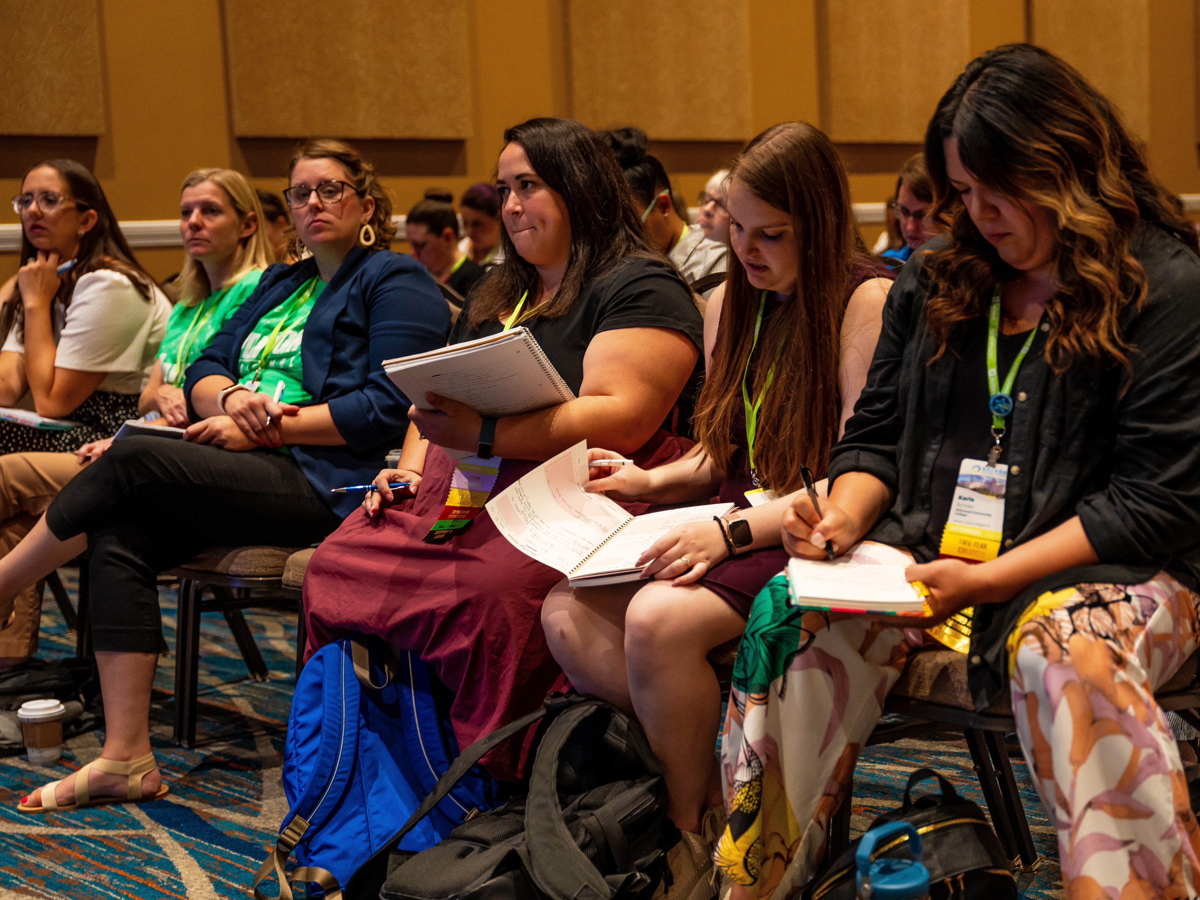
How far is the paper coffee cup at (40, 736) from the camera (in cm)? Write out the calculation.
Edge pixels: (40, 699), (40, 764)
Physical size ≈ 15.0 cm
Size in pixels = 764 - 699 = 65 px
Focal length ≈ 1180 px
Distance = focal length * physical size / size in pixels = 1180 * 15.0 / 65 = 272.3 cm
